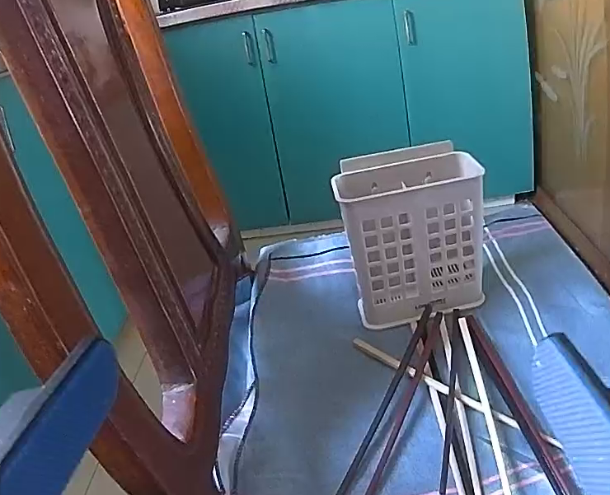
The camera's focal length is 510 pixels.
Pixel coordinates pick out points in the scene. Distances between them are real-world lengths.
The straight-line distance between the point at (124, 198) and the point at (332, 327) is 0.276 meters.
The 3D distance between the point at (521, 336) and the point at (246, 145) comes to 1.251 meters.
Measured from the camera, the point at (521, 336) is 0.456 meters away.
Comparing the point at (246, 145) with the point at (318, 3), the object at greater depth is the point at (246, 145).
A string stretched from the point at (318, 3) to the point at (180, 486) would measure 1.381 meters.
